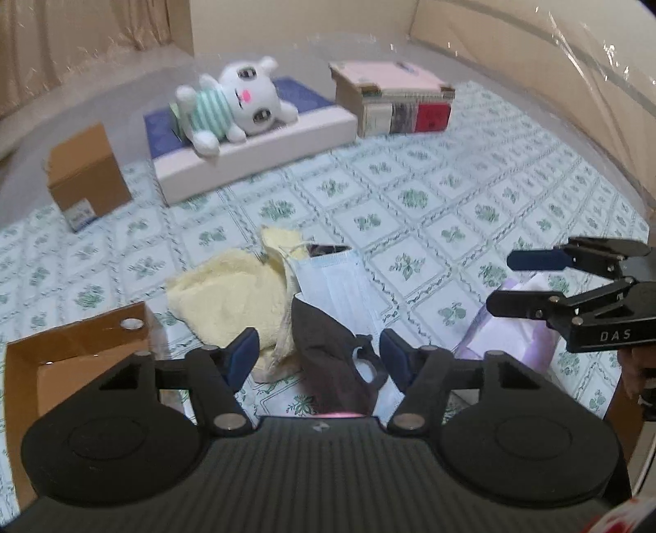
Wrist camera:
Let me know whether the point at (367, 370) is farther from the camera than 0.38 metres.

no

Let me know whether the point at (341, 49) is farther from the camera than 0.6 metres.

yes

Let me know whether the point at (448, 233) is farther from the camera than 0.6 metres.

no

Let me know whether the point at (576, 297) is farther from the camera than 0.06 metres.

yes

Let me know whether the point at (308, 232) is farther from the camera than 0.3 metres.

yes

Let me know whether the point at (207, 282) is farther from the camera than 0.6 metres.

no

